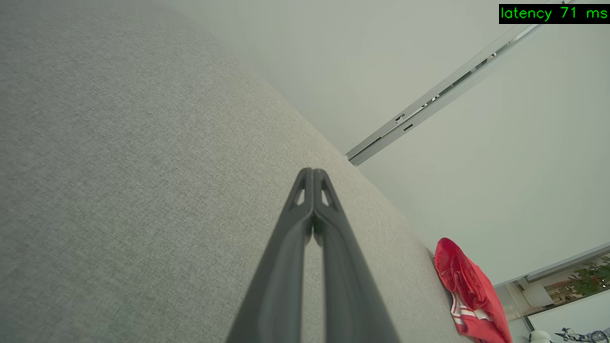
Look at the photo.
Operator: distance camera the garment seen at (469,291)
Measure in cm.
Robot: 44.5 centimeters
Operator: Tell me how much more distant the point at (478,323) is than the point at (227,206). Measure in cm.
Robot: 20.0 centimeters
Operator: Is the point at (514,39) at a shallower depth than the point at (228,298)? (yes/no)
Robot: no
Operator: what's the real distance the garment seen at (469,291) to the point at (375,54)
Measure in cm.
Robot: 68.1 centimeters
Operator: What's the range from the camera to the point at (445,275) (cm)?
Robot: 49.7 centimeters
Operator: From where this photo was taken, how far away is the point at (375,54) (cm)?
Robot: 74.1 centimeters
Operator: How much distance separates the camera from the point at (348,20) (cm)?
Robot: 70.1 centimeters
